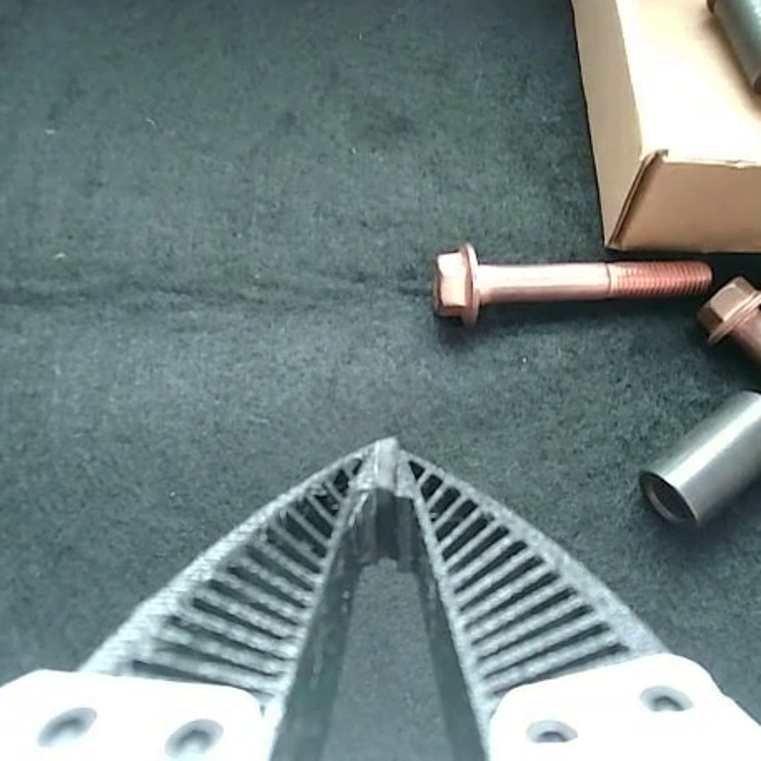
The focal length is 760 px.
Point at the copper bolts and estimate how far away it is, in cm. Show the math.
Location: (573, 280)
Edges: (433, 283), (710, 283)
Apparent size = 710 − 433 = 277 px
Actual size ≈ 7.2 cm
Depth = focal length × actual size ÷ apparent size = 760 × 7.2 ÷ 277 = 19.8 cm
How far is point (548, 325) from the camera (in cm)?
19.2
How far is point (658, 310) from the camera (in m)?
0.197
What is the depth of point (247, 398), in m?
0.176
